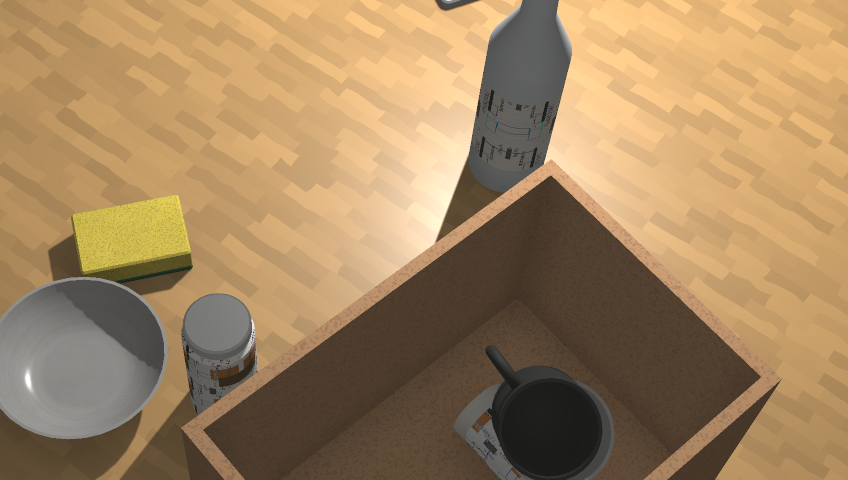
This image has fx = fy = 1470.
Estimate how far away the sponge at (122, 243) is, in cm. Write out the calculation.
Actual size ≈ 10.2 cm
Edge pixels: (77, 252), (186, 231)
Size in pixels = √((186 - 77)² + (252 - 231)²) = 111 px
Depth = focal length × actual size / size in pixels = 1470 × 10.2 / 111 = 135.1 cm
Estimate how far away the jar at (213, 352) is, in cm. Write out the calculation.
Actual size ≈ 5.9 cm
Edge pixels: (184, 357), (255, 346)
Size in pixels = √((255 - 184)² + (357 - 346)²) = 72 px
Depth = focal length × actual size / size in pixels = 1470 × 5.9 / 72 = 120.5 cm
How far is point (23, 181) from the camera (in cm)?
143.7
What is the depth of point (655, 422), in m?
1.328
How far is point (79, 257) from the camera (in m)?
1.363
